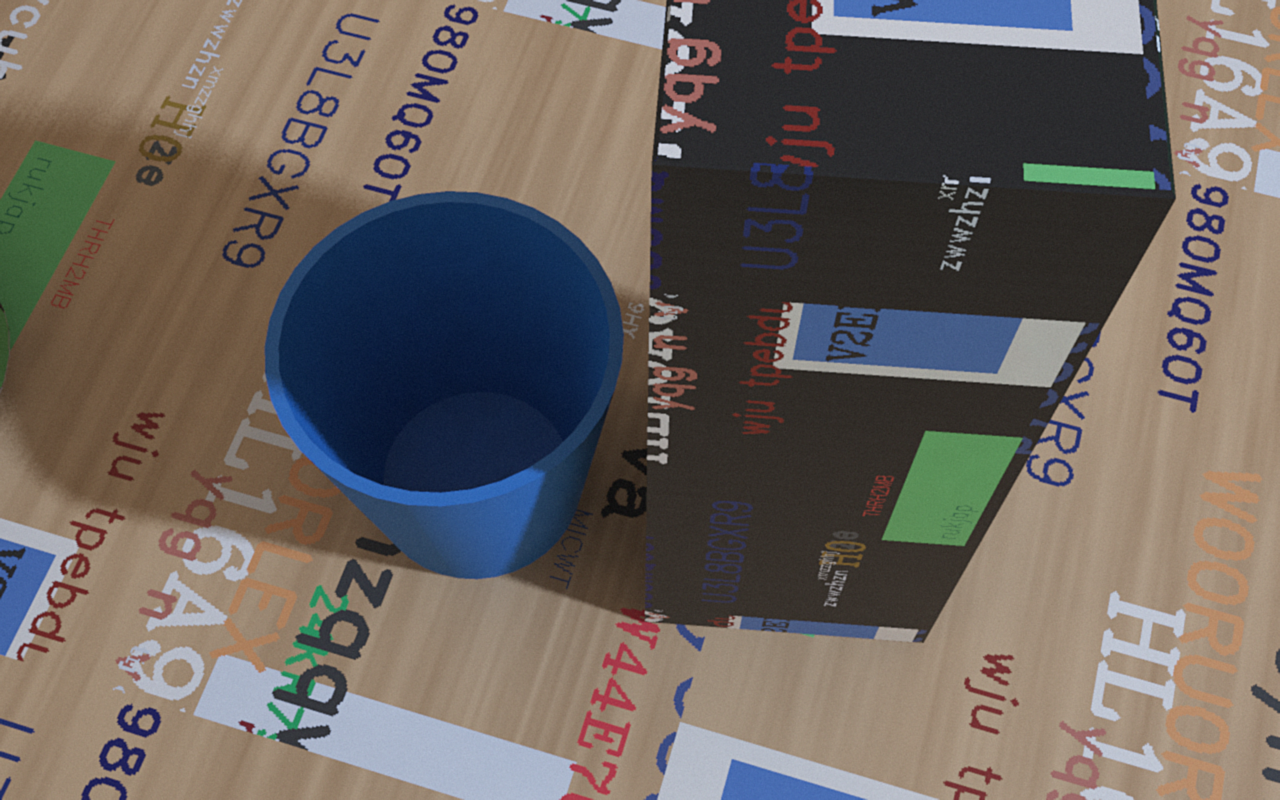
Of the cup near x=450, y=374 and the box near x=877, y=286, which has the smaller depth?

It's the box.

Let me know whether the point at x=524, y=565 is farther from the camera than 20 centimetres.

yep

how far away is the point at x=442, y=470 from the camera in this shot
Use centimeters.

Close to 38.9 centimetres.

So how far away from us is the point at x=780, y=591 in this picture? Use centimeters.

34.6 centimetres or so.

